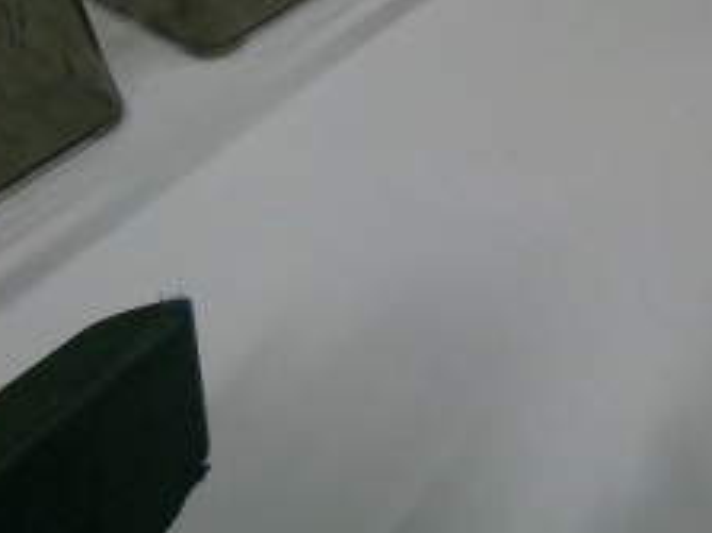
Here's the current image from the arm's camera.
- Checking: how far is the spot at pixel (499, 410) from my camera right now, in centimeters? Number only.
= 14.6
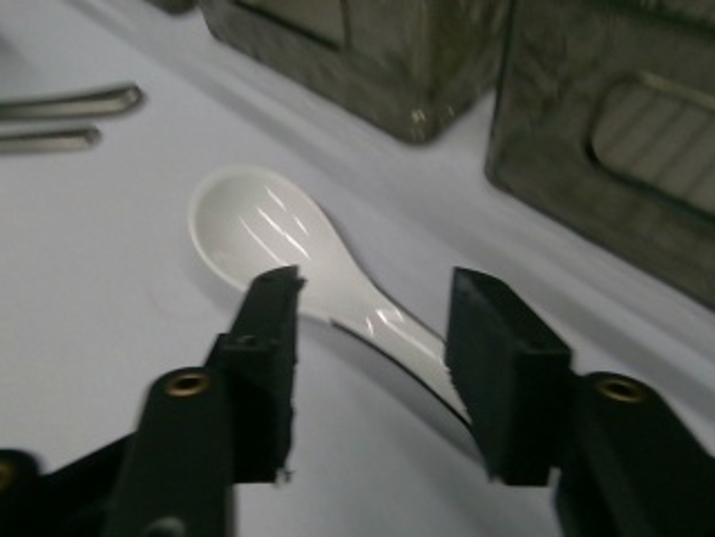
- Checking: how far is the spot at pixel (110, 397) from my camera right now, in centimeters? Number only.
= 15.2
